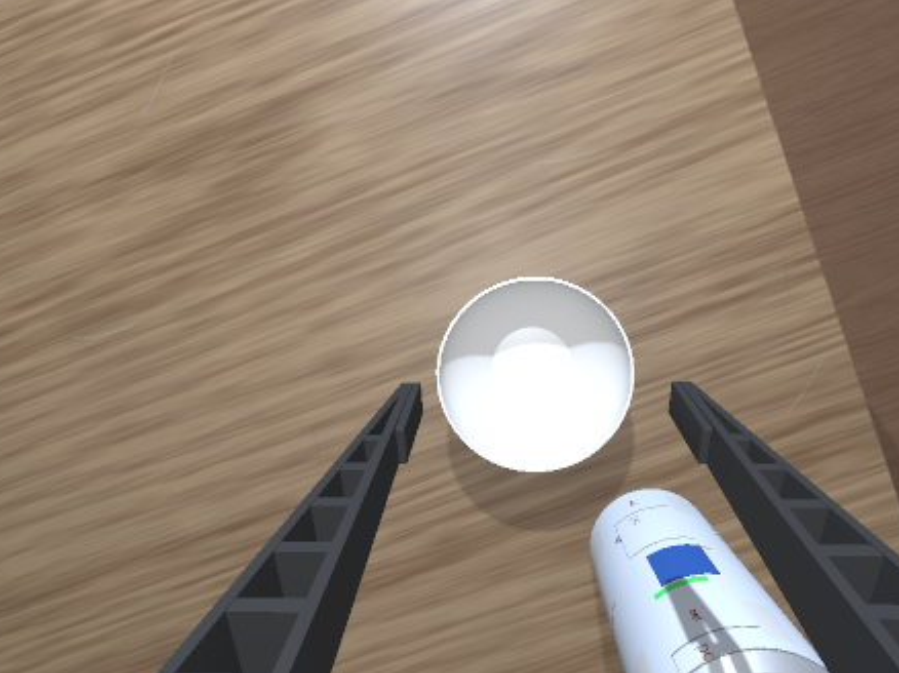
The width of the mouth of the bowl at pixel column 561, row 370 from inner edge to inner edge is 0.094 meters.
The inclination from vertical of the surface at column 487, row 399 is 59°.
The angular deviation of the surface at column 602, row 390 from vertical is 51°.
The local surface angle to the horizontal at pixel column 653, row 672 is 90°.
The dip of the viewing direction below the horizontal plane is 80°.
